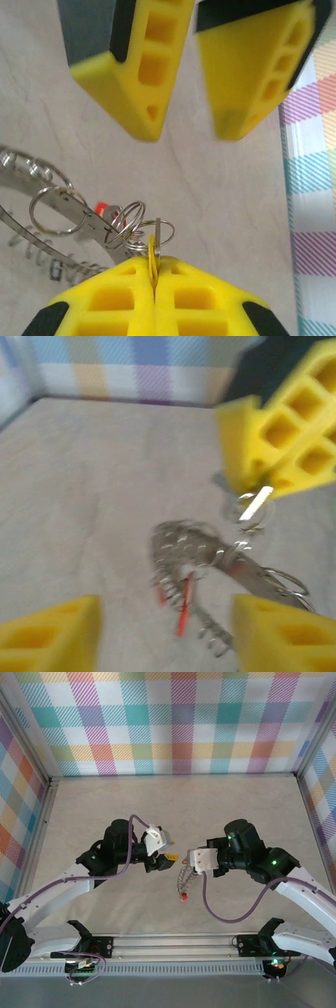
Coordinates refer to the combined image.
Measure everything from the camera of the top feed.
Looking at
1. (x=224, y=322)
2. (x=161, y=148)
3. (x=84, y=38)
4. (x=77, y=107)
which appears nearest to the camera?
(x=224, y=322)

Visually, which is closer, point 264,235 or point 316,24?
point 316,24

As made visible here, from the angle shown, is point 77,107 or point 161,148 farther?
point 161,148

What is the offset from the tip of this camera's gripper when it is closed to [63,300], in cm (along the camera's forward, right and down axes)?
(-2.9, -2.0, -0.4)

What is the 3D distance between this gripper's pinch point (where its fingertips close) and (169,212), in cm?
31.5

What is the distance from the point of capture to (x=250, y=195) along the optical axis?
0.54 m

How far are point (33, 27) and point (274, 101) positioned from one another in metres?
0.33

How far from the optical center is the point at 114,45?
0.07 meters

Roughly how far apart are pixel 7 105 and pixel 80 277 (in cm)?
20.7

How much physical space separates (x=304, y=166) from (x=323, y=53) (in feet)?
0.91

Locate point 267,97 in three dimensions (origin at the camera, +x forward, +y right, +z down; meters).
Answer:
(0.128, 0.045, -0.032)

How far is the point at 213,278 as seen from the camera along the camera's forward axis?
75mm

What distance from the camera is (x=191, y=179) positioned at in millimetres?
448

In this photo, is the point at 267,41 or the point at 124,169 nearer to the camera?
the point at 267,41

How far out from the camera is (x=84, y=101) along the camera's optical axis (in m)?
0.35

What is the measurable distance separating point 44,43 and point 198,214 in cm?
32.6

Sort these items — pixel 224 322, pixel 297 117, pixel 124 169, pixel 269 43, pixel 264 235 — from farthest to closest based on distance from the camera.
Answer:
1. pixel 297 117
2. pixel 264 235
3. pixel 124 169
4. pixel 269 43
5. pixel 224 322

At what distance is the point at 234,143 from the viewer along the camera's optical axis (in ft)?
1.78

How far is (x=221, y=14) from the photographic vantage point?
129 millimetres

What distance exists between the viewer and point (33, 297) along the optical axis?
10.63 inches

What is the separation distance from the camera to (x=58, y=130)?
1.057 ft

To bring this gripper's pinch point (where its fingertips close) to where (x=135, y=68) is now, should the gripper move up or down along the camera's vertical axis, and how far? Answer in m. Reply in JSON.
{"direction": "up", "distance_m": 0.065}

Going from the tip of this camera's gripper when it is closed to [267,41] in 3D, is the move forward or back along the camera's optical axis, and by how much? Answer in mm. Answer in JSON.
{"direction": "forward", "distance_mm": 23}

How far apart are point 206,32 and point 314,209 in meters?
0.58

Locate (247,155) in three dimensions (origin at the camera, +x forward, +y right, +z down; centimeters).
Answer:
(56.4, 15.9, -2.5)

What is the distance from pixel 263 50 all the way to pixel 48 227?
269 mm

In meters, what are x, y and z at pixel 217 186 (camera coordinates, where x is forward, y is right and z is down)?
(0.487, 0.087, 0.032)
